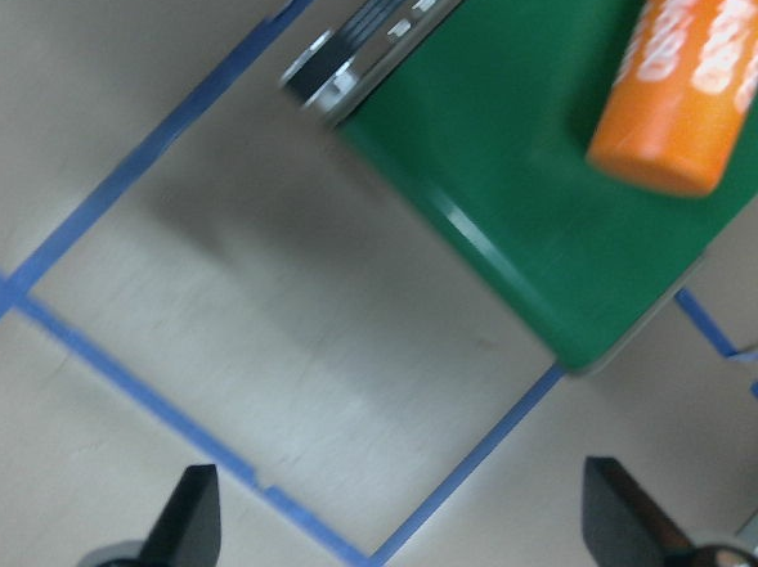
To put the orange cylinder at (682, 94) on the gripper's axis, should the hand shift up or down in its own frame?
up
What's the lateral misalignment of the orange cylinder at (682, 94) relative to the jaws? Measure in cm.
right: 10.7 centimeters
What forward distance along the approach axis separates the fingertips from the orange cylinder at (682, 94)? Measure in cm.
roughly 6.8 centimeters
